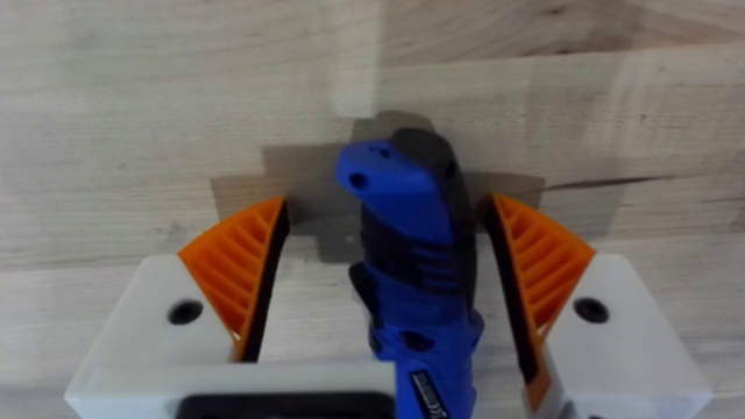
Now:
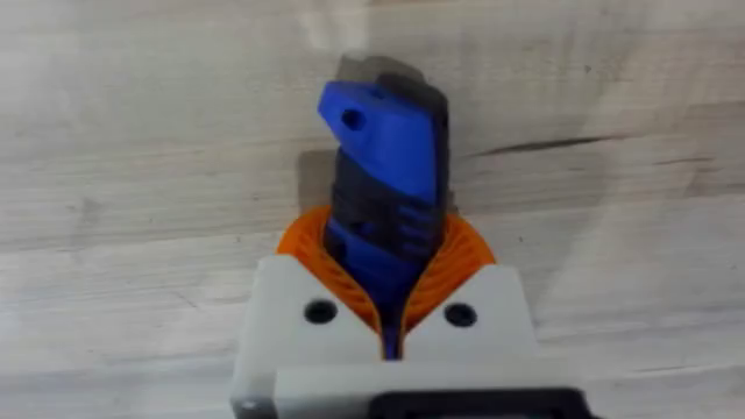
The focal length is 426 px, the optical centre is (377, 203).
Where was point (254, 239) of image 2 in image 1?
[320, 261]
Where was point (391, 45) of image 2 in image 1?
[463, 95]
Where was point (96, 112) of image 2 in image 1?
[193, 148]
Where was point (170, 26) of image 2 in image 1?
[268, 76]
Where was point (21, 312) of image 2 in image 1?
[102, 321]
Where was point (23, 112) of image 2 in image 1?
[130, 147]
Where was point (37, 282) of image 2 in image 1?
[121, 294]
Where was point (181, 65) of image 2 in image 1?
[273, 110]
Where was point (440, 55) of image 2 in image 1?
[507, 103]
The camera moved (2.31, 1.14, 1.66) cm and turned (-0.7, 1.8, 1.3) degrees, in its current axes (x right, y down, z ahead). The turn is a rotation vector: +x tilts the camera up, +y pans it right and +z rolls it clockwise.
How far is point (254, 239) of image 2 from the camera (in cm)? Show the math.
Same point in image 1: (320, 261)
Lens distortion: small
Corrected for the turn = (320, 261) rotated by (0.7, -1.8, -1.3) degrees = (308, 257)
Disparity in x = 308 - 254 = 54 px
Pixels from centre = 308 - 377 = -69 px
Depth = (focal length · move right - pixels from centre · move ahead) / disparity = (426 · 2.31 - (-69) · 1.66) / 54 = (984.06 - (-114.54)) / 54 = 1098.6 / 54 = 20.3 cm
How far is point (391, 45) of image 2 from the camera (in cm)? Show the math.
Same point in image 1: (463, 95)
Lens distortion: small
Corrected for the turn = (463, 95) rotated by (0.7, -1.8, -1.3) degrees = (447, 88)
Disparity in x = 447 - 391 = 56 px
Pixels from centre = 447 - 377 = 70 px
Depth = (focal length · move right - pixels from centre · move ahead) / disparity = (426 · 2.31 - 70 · 1.66) / 56 = (984.06 - 116.2) / 56 = 867.86 / 56 = 15.5 cm
